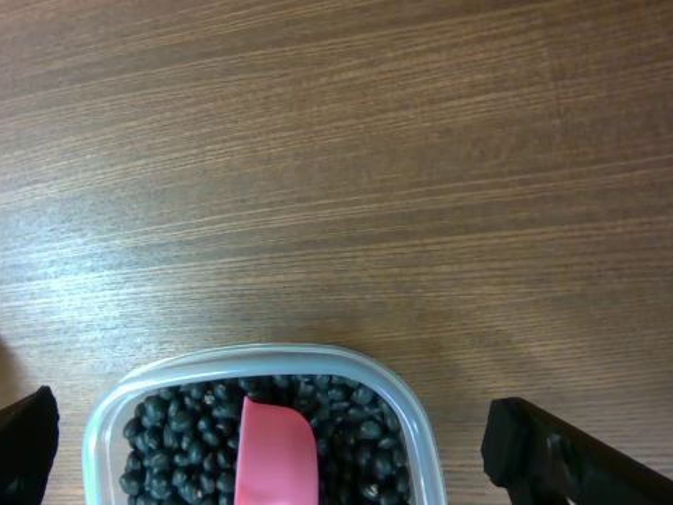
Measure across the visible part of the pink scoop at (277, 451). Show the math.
True span ≈ 3.4 cm
Edges: (239, 451), (316, 451)
Span in pixels = 316 - 239 = 77 px
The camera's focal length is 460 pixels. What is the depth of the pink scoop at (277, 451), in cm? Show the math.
Depth = focal length × true span / span in pixels = 460 × 3.4 / 77 = 20.3 cm
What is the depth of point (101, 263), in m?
0.299
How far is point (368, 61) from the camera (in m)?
0.259
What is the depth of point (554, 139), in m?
0.234
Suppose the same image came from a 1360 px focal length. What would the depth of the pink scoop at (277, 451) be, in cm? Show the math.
Depth = focal length × true span / span in pixels = 1360 × 3.4 / 77 = 60.1 cm
